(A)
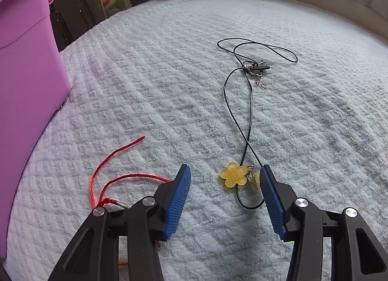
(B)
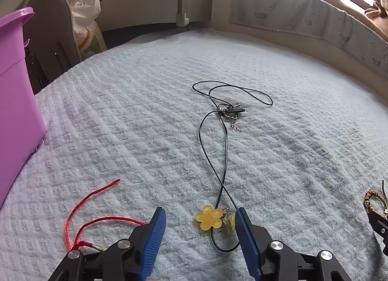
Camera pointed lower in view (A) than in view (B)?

yes

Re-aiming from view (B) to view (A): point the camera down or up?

down

